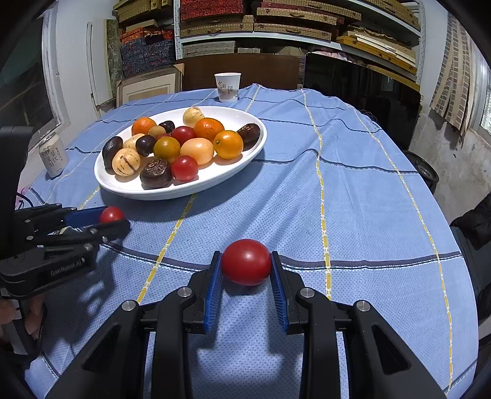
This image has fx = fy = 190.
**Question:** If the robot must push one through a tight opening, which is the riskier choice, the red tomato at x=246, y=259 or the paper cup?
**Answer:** the paper cup

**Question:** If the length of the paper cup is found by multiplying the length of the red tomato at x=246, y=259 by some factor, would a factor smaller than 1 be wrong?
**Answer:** yes

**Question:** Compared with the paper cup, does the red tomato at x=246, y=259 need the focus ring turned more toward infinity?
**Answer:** no

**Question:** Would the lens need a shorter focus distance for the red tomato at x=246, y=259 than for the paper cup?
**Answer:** yes

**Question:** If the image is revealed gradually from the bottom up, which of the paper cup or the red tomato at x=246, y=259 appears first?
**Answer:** the red tomato

